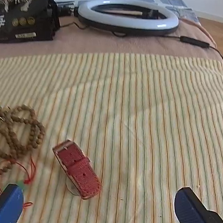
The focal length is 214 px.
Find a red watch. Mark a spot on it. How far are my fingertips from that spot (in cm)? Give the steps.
Where the fingertips would meet: pixel (97, 186), depth: about 12.9 cm
Red watch: pixel (77, 169), depth: about 17.3 cm
Ahead = object depth - fingertip depth = 17.3 - 12.9 = 4.4 cm
Right of the fingertips: about -1.6 cm
Down from the fingertips: about -0.3 cm
Distance = sqrt(ahead^2 + right^2 + down^2) = sqrt(4.4^2 + (-1.6)^2 + (-0.3)^2) = 4.7 cm
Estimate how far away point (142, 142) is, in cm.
24.6
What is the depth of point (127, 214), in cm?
19.4
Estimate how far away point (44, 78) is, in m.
0.33
